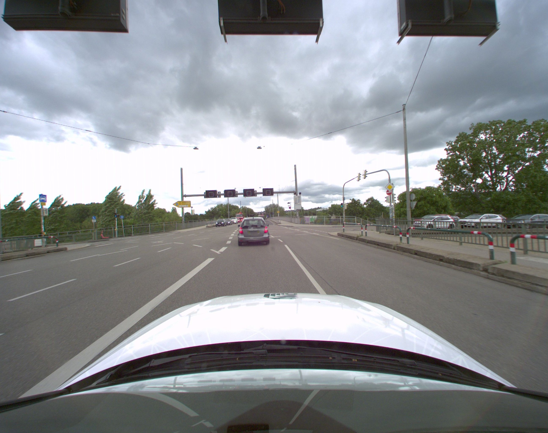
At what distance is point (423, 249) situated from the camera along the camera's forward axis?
7090 mm

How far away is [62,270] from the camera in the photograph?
7198mm

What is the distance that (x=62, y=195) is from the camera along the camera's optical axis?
28.3 m

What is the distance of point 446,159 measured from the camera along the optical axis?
4192 cm

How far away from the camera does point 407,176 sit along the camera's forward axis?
19.1 m

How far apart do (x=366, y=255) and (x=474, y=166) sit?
44440 millimetres

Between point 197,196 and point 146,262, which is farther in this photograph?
point 197,196

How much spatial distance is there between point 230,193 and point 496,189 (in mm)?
50997

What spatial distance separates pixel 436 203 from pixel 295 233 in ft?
95.7

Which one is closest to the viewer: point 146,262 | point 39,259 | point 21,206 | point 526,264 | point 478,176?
point 526,264

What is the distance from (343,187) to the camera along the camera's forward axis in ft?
94.8

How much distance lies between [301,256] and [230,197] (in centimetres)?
2950

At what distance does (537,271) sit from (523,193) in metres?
49.7

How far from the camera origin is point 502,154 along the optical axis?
37547 millimetres

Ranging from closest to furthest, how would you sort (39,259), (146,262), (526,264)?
(526,264)
(146,262)
(39,259)

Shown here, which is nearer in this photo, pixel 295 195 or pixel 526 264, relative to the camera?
pixel 526 264

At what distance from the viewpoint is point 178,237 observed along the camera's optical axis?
19.2 meters

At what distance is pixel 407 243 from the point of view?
969 cm

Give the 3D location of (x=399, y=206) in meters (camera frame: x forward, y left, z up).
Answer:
(39.29, -23.23, 1.59)

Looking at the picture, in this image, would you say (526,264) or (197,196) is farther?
(197,196)

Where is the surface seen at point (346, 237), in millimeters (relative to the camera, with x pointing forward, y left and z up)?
(13230, -4419, -1428)

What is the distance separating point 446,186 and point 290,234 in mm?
44033

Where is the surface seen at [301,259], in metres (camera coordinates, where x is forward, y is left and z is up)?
(7.30, -0.83, -1.55)
